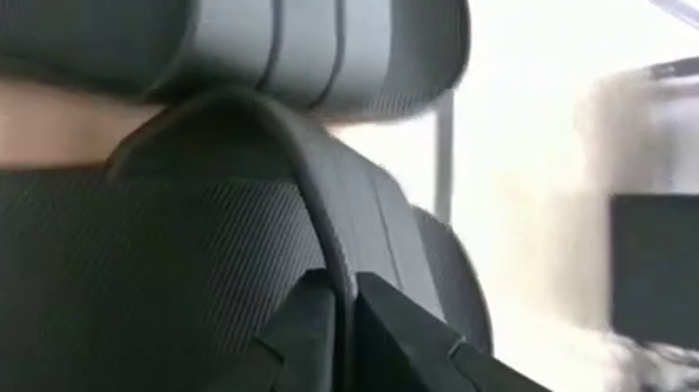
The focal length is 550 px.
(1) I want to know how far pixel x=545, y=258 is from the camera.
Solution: Approximately 2.12 meters.
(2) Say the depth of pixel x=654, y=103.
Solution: That's 2.66 meters.
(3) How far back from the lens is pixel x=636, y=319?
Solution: Roughly 2.32 meters.
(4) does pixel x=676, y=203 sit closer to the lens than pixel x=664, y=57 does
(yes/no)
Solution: Yes.
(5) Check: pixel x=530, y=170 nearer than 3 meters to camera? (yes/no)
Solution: Yes.
